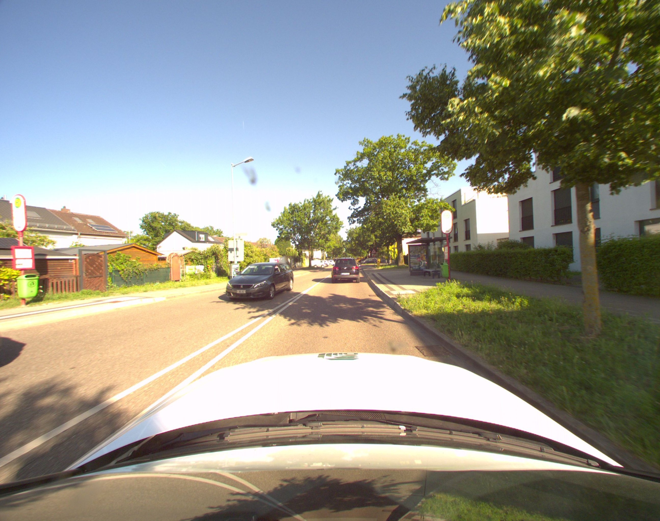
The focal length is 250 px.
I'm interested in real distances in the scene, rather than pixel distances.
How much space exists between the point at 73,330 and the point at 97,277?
804 cm

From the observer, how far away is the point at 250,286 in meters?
9.61

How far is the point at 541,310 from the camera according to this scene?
5667 mm

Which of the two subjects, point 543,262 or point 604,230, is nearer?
point 543,262

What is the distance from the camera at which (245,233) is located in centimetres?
1768

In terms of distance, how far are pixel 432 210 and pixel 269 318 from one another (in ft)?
82.1

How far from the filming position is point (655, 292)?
6.48m

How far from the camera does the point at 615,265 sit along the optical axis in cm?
738

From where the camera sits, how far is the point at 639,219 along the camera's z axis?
11629 mm

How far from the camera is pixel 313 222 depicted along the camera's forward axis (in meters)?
46.4

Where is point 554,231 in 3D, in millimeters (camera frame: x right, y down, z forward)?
(14577, -1805, 16345)

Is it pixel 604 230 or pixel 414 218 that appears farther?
pixel 414 218

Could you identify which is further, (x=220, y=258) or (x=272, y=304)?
(x=220, y=258)

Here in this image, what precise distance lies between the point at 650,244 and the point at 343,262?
1176cm

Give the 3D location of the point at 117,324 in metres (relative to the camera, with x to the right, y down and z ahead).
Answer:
(-5.25, 1.58, 5.98)

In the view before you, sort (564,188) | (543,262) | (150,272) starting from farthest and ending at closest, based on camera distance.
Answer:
(150,272)
(543,262)
(564,188)

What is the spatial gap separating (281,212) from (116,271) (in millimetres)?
34700

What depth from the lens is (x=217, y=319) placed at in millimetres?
6527

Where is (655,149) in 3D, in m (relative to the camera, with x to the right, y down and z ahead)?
(3.66, -1.23, 2.82)

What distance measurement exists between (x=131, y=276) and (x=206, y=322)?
10.5 metres

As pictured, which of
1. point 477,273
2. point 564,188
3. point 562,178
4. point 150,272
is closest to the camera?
point 562,178

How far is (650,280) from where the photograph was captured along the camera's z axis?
6580 mm

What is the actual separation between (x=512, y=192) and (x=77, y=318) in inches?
445
